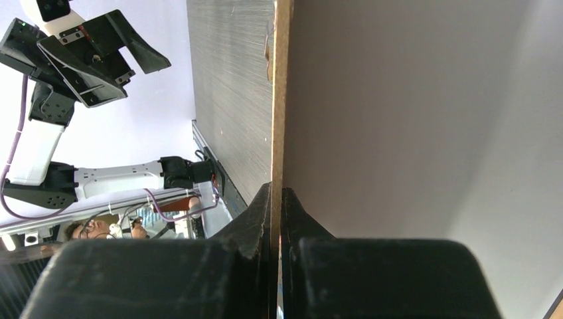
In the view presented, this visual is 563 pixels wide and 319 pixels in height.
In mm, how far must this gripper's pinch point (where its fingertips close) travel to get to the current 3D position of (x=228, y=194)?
628

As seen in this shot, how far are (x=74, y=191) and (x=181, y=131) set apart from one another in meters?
0.470

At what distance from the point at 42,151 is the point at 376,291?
2.319 feet

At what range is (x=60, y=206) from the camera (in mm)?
640

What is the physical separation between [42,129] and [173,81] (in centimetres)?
50.6

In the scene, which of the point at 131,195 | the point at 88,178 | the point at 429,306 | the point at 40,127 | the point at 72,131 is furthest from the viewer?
the point at 131,195

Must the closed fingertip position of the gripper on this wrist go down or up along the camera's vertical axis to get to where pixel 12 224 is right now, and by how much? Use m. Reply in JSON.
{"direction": "down", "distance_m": 0.193}

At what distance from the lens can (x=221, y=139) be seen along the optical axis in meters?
0.732

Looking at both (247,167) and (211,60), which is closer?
(247,167)

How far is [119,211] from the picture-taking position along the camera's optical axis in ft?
3.462

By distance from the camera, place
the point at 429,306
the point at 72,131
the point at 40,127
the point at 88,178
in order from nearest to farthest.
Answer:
the point at 429,306, the point at 40,127, the point at 88,178, the point at 72,131

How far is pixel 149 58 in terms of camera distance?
457mm

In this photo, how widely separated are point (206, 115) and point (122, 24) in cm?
40.5

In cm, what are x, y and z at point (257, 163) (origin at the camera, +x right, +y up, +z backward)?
(-4.8, -0.5, -52.8)

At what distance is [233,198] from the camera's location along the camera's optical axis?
0.712 m

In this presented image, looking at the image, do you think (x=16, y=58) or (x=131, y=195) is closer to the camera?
(x=16, y=58)

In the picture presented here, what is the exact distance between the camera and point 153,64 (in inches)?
18.15

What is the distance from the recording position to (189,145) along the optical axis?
1.113 metres

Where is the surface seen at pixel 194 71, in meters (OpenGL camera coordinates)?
(-0.276, 0.275, -0.886)

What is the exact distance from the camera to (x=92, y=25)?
42.7cm

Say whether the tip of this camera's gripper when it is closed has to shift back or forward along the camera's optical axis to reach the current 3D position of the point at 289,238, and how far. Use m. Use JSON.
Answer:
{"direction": "back", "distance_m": 0.067}

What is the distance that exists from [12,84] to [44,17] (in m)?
0.566

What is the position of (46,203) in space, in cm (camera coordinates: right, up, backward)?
(-51.8, -9.5, -62.0)

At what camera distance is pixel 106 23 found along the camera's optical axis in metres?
0.436

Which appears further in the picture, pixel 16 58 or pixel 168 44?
pixel 168 44

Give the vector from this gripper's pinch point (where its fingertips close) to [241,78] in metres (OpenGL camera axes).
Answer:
(-0.072, 0.167, -0.375)

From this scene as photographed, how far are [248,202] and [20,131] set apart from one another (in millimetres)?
442
